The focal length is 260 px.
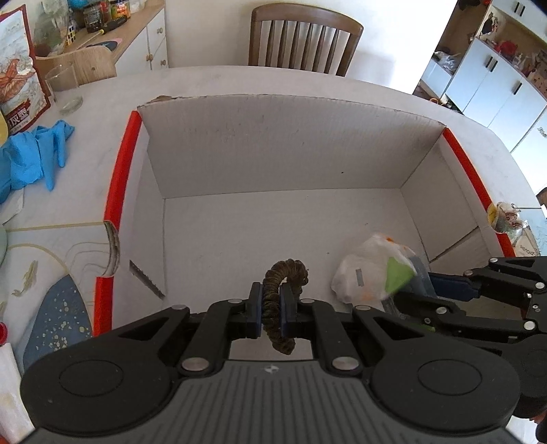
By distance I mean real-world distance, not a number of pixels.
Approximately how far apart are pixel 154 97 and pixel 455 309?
0.433 m

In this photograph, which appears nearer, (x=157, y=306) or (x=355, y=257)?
(x=157, y=306)

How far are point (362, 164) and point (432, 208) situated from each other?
93 millimetres

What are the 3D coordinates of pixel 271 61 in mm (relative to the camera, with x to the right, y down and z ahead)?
(3, -691, 911)

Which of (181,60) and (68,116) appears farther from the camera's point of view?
(181,60)

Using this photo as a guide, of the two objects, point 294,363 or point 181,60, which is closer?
point 294,363

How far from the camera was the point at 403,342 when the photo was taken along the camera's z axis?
0.065 metres

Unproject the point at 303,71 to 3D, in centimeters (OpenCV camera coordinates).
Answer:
(6.0, -28.9, 41.2)

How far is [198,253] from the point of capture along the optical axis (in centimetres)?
21.8

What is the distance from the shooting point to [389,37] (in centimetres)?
87.8

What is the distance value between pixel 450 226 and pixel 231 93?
1.115 feet

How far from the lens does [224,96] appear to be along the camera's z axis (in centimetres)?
16.2

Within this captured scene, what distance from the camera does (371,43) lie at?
919 mm

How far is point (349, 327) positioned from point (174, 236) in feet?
0.592

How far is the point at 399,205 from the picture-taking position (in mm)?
278

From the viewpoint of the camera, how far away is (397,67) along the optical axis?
3.404ft

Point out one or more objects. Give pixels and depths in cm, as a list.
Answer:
- white cardboard box [274, 143]: 20.7 cm

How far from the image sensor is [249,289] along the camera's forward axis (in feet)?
0.686
